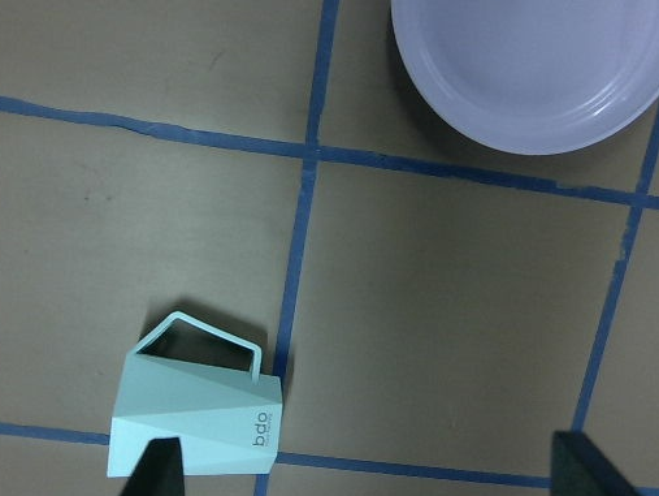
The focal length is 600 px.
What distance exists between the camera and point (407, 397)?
1.540 ft

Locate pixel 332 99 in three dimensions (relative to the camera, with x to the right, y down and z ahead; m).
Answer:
(0.002, -0.100, 0.405)

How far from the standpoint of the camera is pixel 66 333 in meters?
0.431

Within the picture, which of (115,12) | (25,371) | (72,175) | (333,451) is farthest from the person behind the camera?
(333,451)

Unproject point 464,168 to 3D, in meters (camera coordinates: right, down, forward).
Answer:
(0.095, -0.056, 0.426)

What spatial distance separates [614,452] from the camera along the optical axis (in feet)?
1.638

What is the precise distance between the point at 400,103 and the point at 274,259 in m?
0.140

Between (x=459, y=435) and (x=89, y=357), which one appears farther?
(x=459, y=435)

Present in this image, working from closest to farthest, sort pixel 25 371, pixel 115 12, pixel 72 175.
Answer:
pixel 115 12 → pixel 72 175 → pixel 25 371

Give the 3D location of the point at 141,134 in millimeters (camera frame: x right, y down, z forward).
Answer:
(-126, -76, 400)

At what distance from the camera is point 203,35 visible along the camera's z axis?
0.387m

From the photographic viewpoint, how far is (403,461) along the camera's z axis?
48.4 centimetres

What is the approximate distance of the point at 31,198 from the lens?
15.90 inches

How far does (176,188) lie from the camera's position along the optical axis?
16.19 inches

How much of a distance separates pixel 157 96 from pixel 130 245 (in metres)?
0.104

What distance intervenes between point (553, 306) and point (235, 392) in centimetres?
24.4

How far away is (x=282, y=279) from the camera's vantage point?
0.435 metres

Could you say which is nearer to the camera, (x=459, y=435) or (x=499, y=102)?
(x=499, y=102)

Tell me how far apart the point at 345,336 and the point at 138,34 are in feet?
0.831

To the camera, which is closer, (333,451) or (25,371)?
(25,371)

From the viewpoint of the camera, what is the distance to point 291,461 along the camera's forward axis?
47.4cm

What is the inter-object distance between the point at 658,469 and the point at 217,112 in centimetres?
45.4

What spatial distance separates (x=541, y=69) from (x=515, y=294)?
0.533 feet
